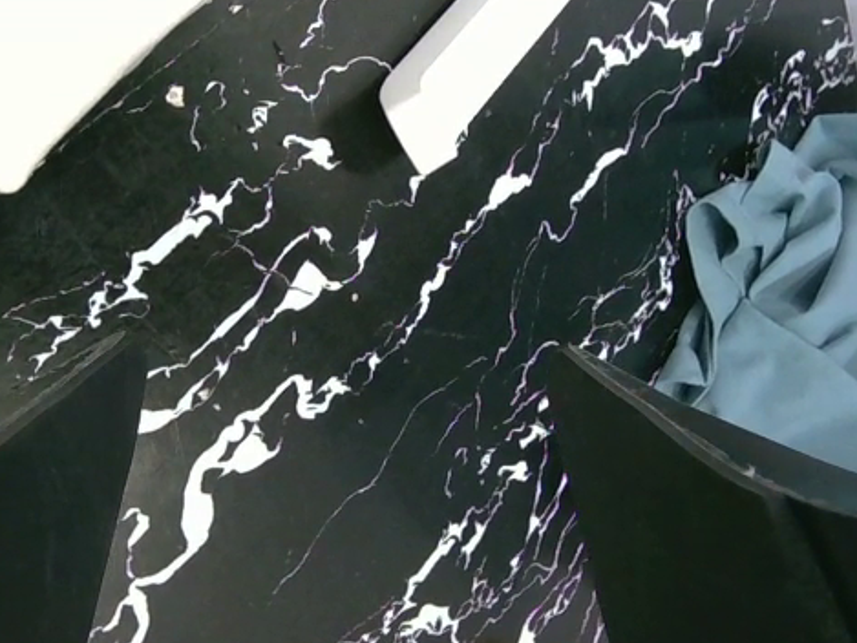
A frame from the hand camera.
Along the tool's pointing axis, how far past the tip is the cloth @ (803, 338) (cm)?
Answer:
About 14.4cm along the axis.
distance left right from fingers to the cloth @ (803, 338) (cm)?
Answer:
For the cloth @ (803, 338): 25.7cm to the right.
